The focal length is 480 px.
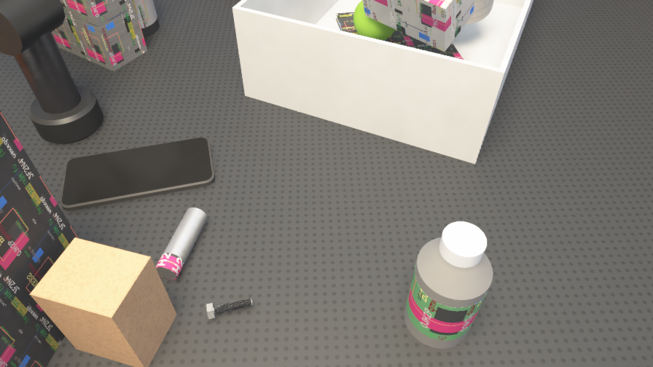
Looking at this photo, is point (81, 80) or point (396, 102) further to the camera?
point (81, 80)

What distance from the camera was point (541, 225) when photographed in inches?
18.94

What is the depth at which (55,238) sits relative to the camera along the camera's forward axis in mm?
368

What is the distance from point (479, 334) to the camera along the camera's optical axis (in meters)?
0.401

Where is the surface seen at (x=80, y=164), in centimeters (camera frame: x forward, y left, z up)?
(52.6, 26.8, 2.1)

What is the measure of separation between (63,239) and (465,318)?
31.5cm

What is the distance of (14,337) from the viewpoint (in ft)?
1.119

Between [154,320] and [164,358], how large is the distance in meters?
0.036

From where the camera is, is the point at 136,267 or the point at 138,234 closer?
the point at 136,267

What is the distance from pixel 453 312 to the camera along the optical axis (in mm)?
349

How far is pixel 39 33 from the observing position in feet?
1.568

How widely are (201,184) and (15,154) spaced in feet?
0.678

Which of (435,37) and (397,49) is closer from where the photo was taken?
(397,49)

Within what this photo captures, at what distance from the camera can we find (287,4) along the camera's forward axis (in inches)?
25.33

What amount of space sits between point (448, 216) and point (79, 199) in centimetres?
37.5

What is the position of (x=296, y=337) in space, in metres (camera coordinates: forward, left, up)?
(0.399, 0.025, -0.127)

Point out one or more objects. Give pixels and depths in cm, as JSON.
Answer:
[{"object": "box", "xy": [107, 302], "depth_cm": 32.3}, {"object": "bolt", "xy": [226, 307], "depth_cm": 40.8}, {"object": "bottle", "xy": [448, 286], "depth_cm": 33.6}, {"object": "phone", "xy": [137, 173], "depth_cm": 51.6}]

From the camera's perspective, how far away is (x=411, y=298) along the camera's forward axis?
1.246ft
